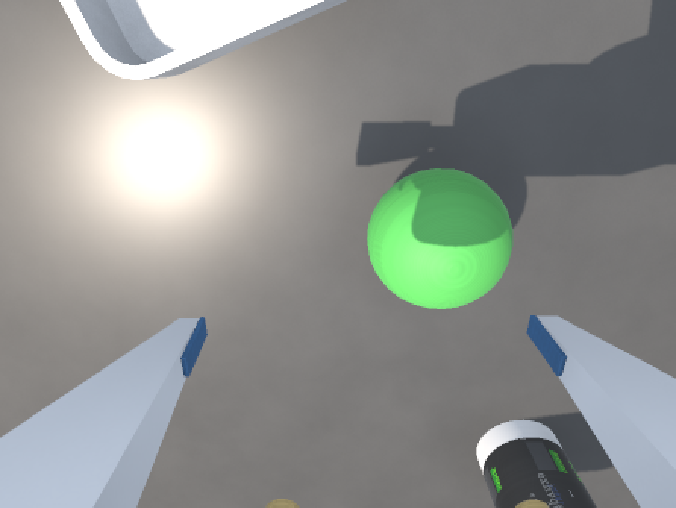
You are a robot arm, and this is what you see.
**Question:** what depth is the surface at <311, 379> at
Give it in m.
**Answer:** 0.285 metres, roughly.

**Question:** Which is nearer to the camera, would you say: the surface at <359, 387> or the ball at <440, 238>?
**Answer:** The ball at <440, 238>, it seems.

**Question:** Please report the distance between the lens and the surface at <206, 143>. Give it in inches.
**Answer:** Looks like 8.7 inches.

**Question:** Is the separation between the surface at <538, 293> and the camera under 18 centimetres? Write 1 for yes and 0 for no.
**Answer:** 0

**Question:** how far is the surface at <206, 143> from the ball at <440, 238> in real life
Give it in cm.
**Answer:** Best guess: 13.0 centimetres.

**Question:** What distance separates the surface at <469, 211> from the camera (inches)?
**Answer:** It's 6.9 inches away.

